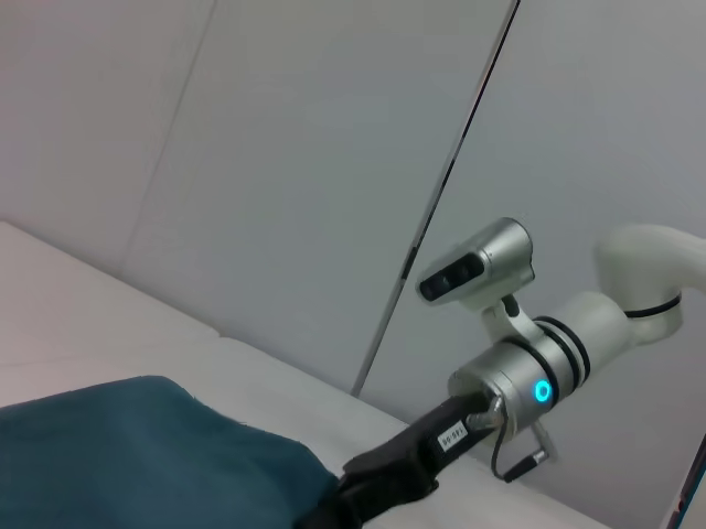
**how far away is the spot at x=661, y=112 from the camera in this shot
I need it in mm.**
705mm

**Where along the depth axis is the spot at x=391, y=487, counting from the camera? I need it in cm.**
41.0cm

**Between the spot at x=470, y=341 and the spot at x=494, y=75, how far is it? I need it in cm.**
30.6cm

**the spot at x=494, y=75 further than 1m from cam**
No

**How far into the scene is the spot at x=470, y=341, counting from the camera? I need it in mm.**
788mm

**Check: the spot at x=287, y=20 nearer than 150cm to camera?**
Yes

